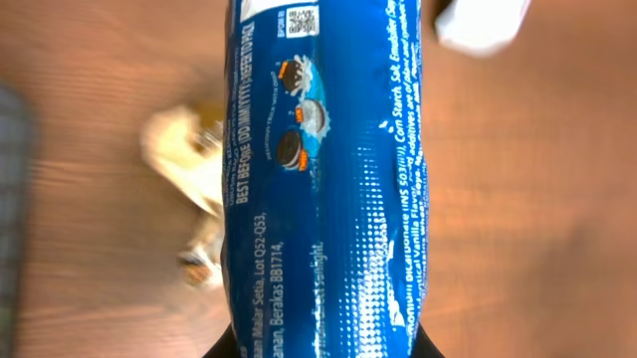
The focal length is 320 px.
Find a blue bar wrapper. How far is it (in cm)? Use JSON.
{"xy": [325, 192], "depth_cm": 6.2}
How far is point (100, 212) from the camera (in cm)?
35.2
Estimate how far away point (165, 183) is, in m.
0.366
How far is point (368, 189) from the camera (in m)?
0.063
